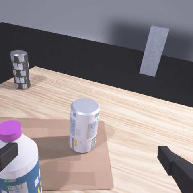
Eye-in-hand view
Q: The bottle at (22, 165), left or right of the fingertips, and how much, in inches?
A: 4.0 to the left
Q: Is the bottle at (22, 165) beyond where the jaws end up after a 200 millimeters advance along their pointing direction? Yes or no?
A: No
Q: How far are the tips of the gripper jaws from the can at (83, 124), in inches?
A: 9.9
